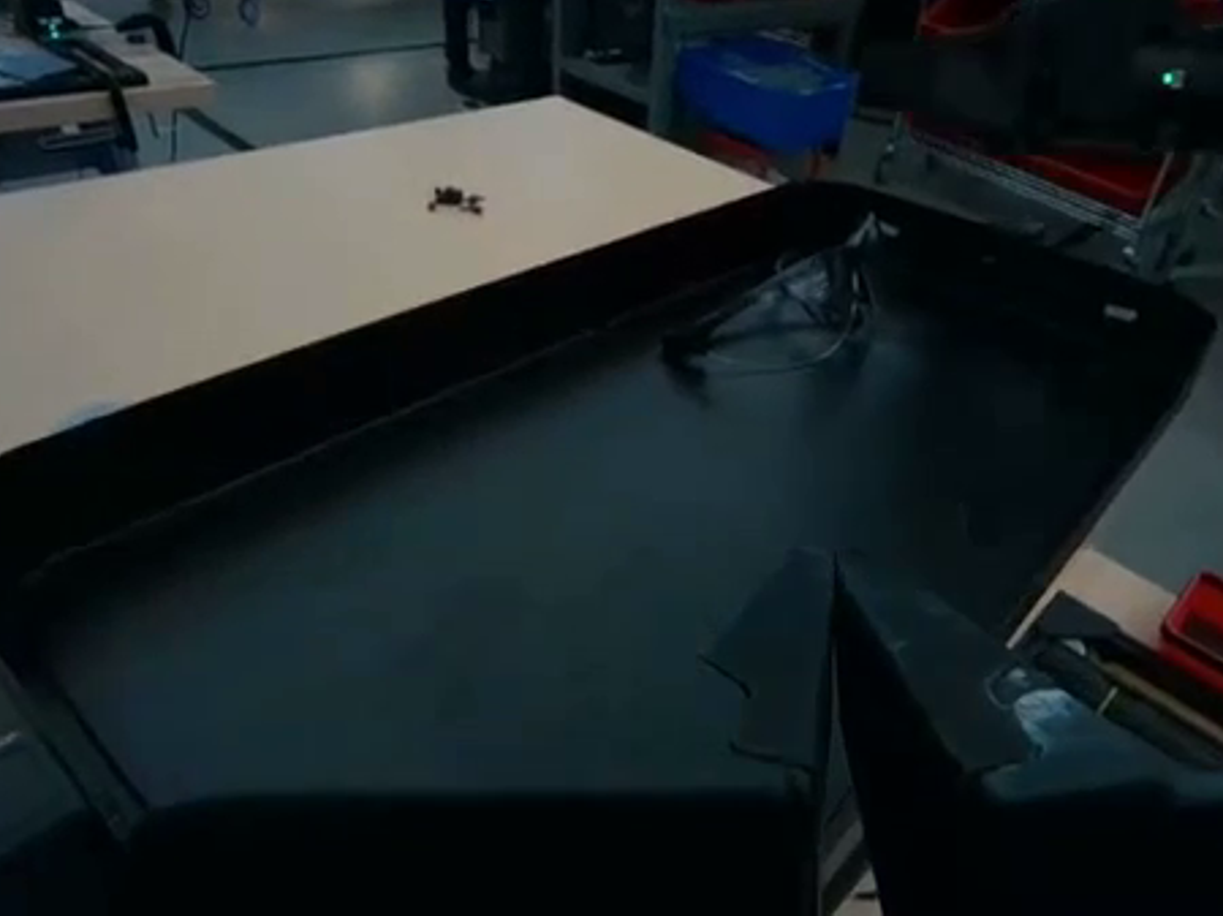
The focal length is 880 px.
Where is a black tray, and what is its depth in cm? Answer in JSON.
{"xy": [379, 566], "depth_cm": 26.6}
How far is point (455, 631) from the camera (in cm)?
25.0
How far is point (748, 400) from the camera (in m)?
0.361
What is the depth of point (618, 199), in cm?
153.4
